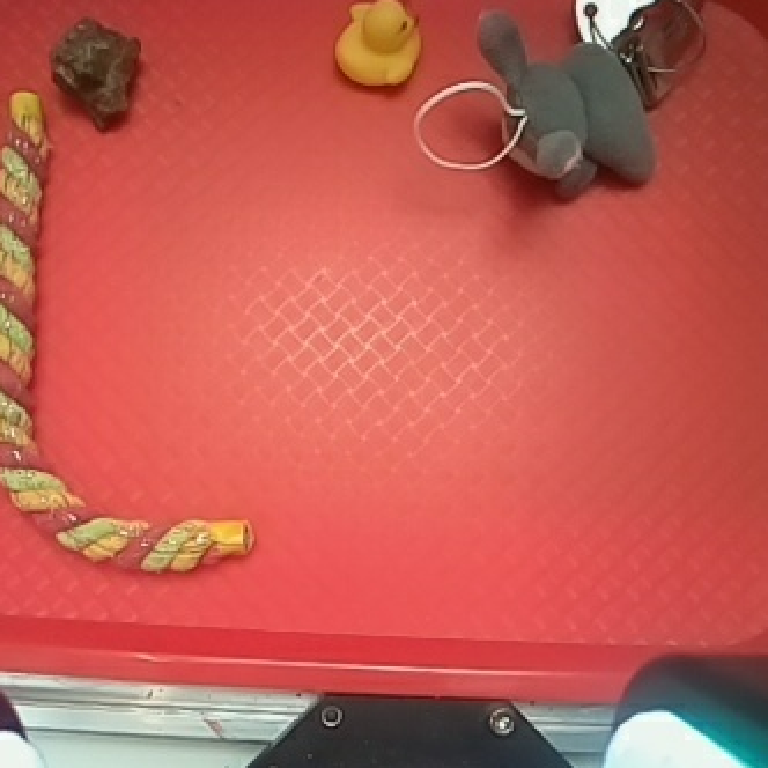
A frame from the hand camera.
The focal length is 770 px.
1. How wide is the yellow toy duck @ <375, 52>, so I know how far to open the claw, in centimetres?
3.2 cm
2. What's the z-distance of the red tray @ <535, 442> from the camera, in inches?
11.5 in
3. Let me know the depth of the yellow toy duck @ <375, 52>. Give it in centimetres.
29.6 cm
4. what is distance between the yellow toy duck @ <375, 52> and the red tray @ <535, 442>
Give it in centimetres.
16.6 cm
